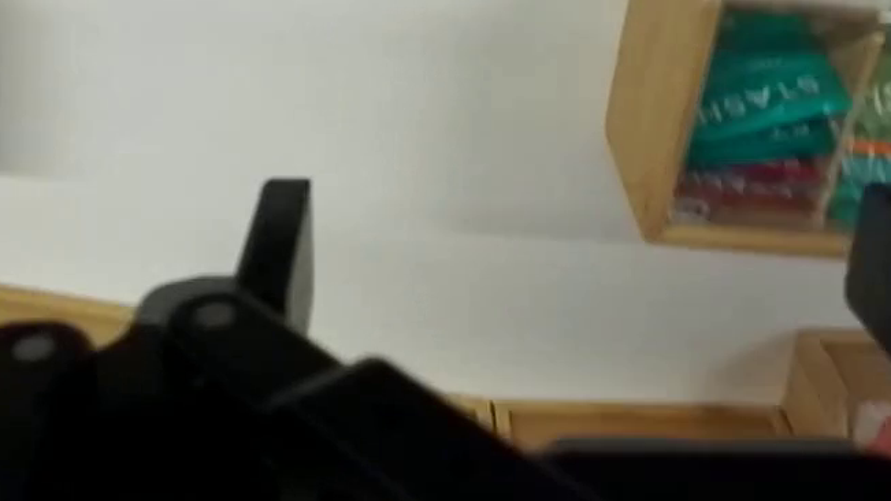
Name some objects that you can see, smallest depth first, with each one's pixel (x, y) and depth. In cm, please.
1. green tea packet: [768, 70]; 38.4 cm
2. green tea packet: [813, 137]; 39.4 cm
3. red tea packet: [787, 185]; 40.1 cm

